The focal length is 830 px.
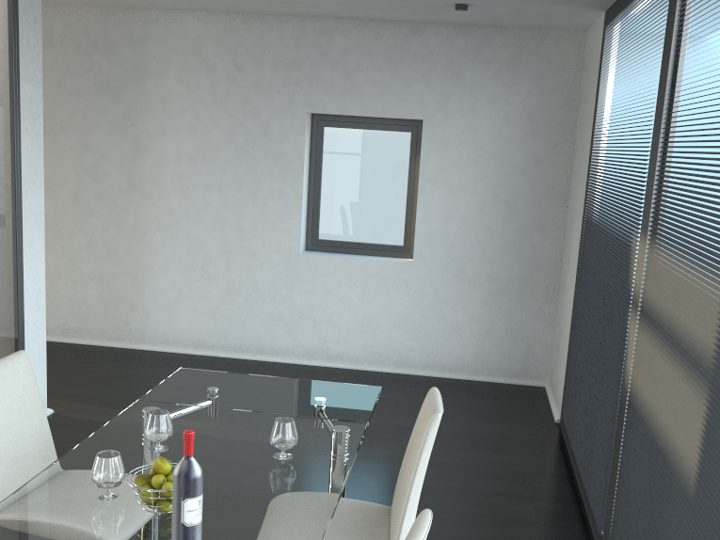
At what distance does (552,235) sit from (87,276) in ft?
12.4

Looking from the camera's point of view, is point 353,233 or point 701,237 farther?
point 353,233

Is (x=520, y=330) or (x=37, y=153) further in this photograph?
(x=520, y=330)

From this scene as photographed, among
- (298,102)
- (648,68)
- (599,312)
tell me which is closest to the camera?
(648,68)

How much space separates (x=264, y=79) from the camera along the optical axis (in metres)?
6.50

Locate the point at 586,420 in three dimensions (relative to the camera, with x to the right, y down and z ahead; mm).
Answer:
(1232, 815, 4478)

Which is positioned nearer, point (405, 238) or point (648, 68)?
point (648, 68)

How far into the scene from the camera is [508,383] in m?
6.55

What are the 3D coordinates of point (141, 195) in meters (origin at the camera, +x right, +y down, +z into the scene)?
(-1.75, -0.60, 6.77)

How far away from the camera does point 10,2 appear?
4.60m

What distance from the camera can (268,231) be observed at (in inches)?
263

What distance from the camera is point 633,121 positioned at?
13.2ft

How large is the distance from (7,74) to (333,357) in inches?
128

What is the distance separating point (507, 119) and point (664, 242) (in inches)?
132

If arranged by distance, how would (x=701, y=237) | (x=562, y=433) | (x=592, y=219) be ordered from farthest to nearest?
(x=562, y=433)
(x=592, y=219)
(x=701, y=237)

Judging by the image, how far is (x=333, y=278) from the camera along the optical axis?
6.65 meters

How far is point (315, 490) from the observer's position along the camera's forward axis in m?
2.59

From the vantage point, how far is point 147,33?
6.57 metres

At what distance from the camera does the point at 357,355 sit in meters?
6.72

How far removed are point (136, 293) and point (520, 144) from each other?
3.30 meters

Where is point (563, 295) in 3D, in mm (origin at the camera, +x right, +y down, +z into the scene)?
(1497, 191, 6109)

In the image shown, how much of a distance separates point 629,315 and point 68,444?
3.18 metres

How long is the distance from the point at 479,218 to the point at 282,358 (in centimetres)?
195
